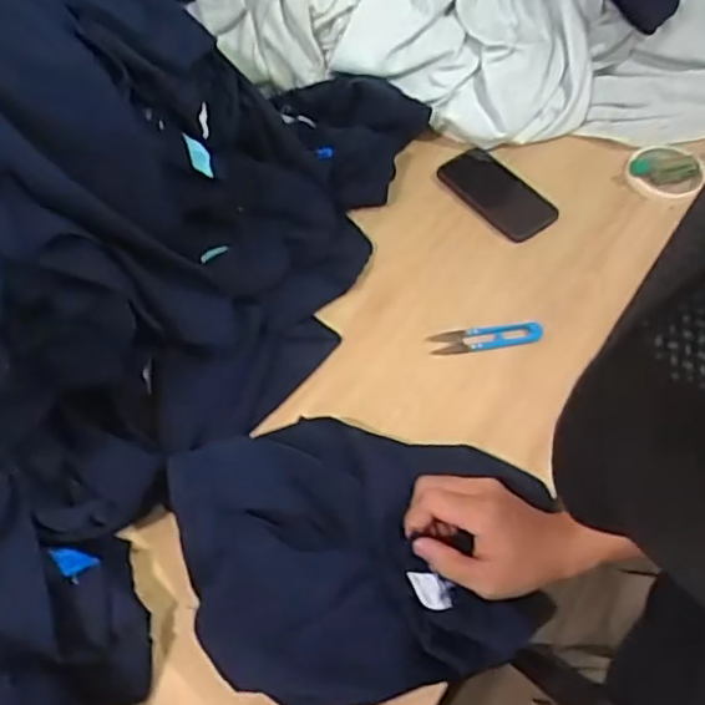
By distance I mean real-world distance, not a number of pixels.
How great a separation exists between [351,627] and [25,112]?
0.470m

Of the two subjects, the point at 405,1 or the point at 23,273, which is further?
the point at 405,1

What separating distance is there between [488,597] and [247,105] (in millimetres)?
569

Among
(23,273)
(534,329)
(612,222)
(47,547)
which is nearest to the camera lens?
(23,273)

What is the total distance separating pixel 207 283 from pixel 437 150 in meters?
0.391

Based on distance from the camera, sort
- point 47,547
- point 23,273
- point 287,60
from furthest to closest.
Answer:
point 287,60, point 47,547, point 23,273

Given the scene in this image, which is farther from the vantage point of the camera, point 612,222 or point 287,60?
point 287,60

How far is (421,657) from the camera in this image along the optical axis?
53.3 cm

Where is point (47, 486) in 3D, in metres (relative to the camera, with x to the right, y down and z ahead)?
(-0.256, 0.112, 0.584)

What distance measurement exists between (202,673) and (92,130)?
0.462 metres

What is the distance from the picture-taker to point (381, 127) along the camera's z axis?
87.1 centimetres

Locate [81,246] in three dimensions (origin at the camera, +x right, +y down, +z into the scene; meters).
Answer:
(-0.217, -0.085, 0.556)

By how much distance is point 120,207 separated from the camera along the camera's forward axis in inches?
23.45

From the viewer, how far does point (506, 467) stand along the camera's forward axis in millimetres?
651

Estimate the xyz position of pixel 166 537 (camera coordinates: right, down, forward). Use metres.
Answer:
(-0.170, 0.169, 0.634)

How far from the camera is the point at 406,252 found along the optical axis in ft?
2.693

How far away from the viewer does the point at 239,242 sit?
740mm

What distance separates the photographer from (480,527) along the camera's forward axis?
1.818 ft

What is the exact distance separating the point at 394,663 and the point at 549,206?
0.566 meters

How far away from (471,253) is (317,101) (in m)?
0.290

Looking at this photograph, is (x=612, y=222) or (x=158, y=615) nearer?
(x=158, y=615)

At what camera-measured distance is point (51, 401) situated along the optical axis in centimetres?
55.8

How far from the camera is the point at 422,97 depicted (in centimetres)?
89.1
